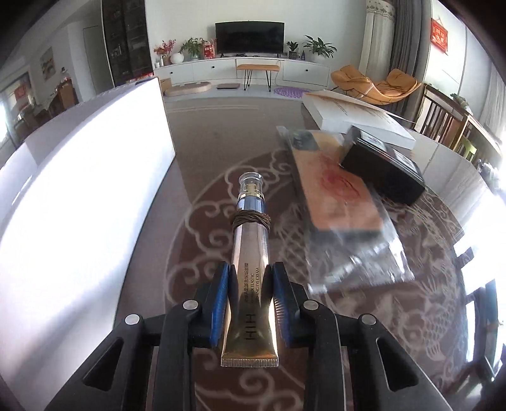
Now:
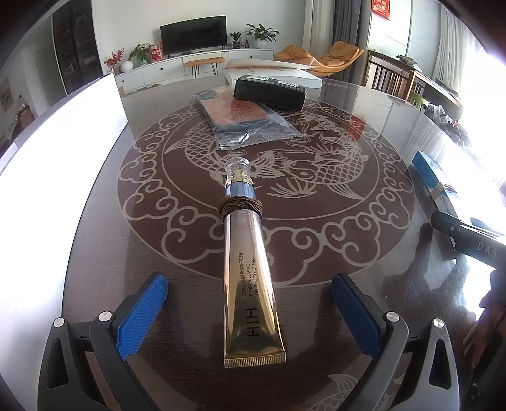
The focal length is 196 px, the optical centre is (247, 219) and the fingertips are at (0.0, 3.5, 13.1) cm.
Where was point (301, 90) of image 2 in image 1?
[421, 181]
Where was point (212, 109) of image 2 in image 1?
[309, 179]
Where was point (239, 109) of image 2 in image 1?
[346, 194]
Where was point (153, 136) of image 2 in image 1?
[220, 211]
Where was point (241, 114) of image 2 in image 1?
[351, 214]
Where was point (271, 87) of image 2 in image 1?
[395, 171]
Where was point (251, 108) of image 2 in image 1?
[361, 198]
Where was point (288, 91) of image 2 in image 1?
[411, 181]
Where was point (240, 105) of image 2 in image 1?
[347, 184]
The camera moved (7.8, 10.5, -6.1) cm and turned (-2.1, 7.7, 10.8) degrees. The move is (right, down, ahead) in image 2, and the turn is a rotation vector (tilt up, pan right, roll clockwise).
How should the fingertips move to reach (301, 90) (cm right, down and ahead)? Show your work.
Match in image 1: (421, 181)
Lens distortion: too large to triangulate
Depth by eye ≈ 22.7 cm
Right of the camera ≈ 7.6 cm
Down from the camera ≈ -18.6 cm
From the fingertips = (right, down, depth) - fingertips = (7.6, -18.6, 22.7) - (0.0, 3.5, 13.1) = (7.6, -22.1, 9.6) cm
Between the fingers? no
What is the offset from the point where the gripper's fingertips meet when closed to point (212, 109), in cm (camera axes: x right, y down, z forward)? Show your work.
Match in image 1: (309, 179)
Lens distortion: too large to triangulate
Depth by eye ≈ 22.9 cm
Right of the camera ≈ -4.7 cm
Down from the camera ≈ -14.9 cm
From the fingertips = (right, down, depth) - fingertips = (-4.7, -14.9, 22.9) - (0.0, 3.5, 13.1) = (-4.7, -18.4, 9.8) cm
Between the fingers? no
